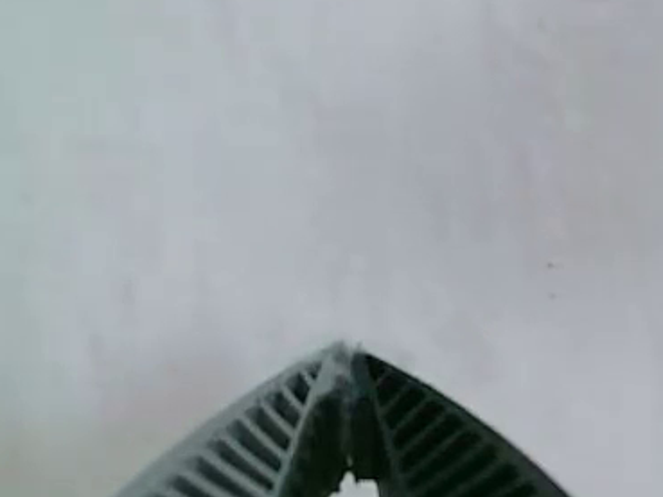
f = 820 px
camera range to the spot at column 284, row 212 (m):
0.169
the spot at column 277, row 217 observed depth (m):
0.169
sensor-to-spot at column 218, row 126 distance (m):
0.175
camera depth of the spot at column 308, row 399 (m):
0.124
